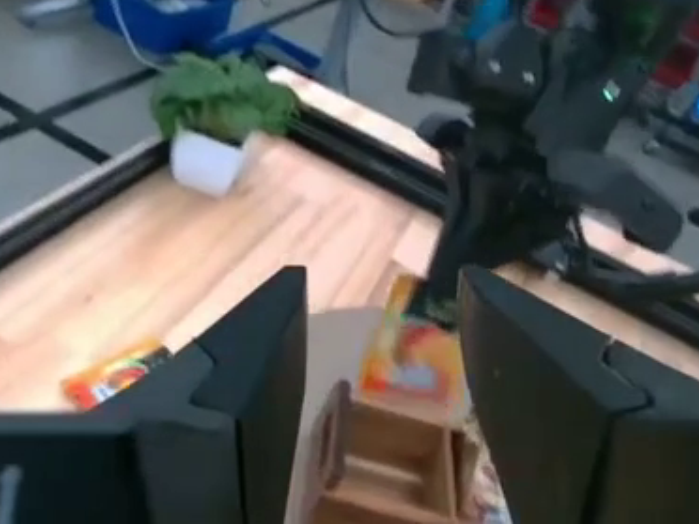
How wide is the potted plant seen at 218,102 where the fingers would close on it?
117 mm wide.
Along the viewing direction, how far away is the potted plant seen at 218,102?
Depth: 544 mm.
